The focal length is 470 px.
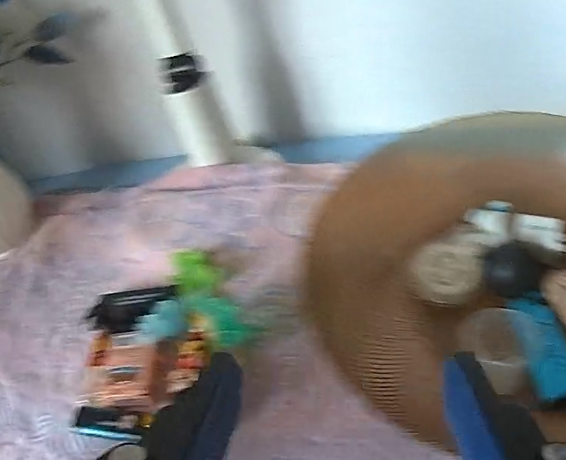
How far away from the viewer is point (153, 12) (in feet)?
1.15

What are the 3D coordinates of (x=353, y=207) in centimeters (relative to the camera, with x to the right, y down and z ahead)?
(4.6, -1.5, 30.6)

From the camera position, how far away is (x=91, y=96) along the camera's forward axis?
52.2cm

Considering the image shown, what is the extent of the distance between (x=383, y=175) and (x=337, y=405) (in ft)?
0.52

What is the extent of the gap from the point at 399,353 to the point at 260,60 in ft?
1.04

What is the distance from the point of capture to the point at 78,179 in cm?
61.1

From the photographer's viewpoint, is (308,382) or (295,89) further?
(295,89)

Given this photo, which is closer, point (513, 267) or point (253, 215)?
point (513, 267)

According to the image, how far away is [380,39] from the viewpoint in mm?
398

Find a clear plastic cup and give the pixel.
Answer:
(495, 343)

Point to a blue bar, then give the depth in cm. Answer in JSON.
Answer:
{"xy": [552, 351], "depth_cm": 22.4}

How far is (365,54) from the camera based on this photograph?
41.3cm

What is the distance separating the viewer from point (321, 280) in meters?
0.27

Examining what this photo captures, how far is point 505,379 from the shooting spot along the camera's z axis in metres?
0.23

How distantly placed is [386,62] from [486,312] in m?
0.26

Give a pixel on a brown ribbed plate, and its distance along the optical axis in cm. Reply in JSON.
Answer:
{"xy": [357, 236], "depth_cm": 30.3}

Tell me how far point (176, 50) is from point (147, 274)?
0.19 metres

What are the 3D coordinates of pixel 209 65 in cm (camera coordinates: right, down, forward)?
(-7.9, -17.1, 47.0)

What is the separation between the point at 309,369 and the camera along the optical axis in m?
0.29

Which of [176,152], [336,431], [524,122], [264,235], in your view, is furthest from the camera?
[176,152]
